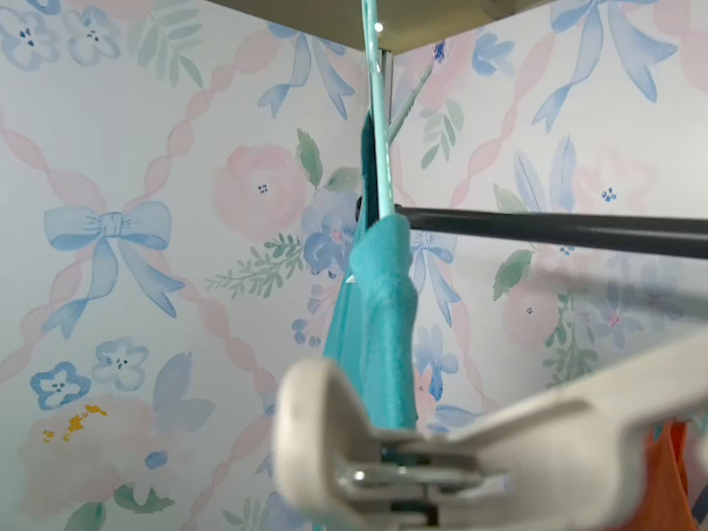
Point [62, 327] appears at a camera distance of 0.682m.
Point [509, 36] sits 0.650m from the camera.
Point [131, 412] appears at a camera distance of 0.733m.
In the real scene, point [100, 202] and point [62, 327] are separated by 0.158m, point to point.
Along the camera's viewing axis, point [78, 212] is 0.677m out.
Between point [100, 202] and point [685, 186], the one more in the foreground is point [685, 186].
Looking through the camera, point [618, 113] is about 0.514m away.
